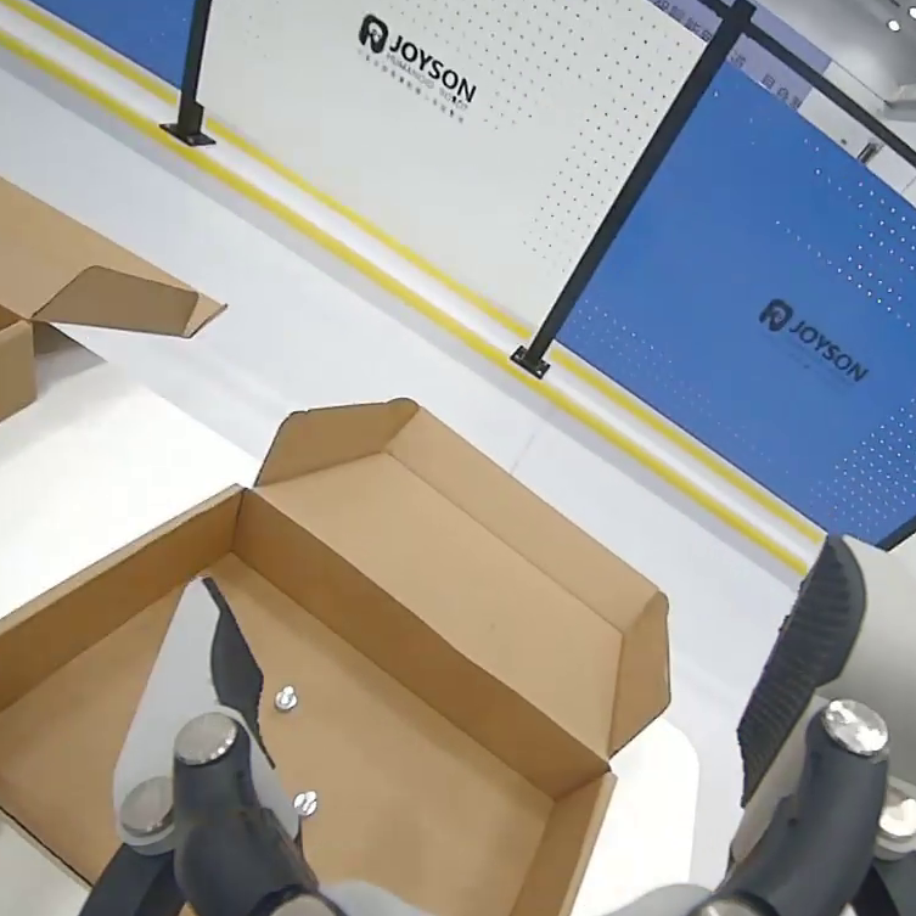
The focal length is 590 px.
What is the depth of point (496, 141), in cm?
160.4
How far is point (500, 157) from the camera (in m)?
1.621
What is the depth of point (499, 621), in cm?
46.3
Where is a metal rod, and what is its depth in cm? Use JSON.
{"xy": [736, 23], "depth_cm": 135.0}
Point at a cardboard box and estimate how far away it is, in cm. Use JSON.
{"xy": [472, 657], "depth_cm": 39.4}
